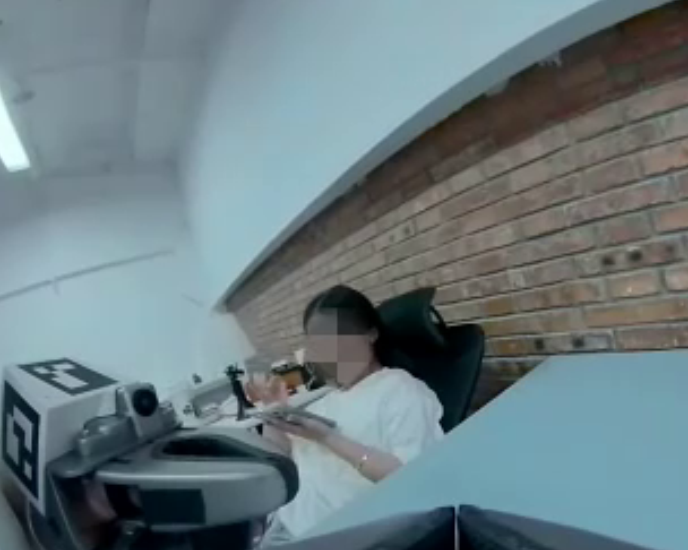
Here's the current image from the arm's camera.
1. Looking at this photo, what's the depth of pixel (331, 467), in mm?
Around 711 mm.
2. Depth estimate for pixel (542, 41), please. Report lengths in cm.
The camera is 55.9 cm from pixel (542, 41).
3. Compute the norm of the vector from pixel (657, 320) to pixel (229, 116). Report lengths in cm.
Just about 231.8 cm.
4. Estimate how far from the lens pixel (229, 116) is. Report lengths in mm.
Approximately 2097 mm.
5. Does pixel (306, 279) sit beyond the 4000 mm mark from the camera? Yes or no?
No.
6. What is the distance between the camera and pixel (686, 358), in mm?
Close to 408 mm.
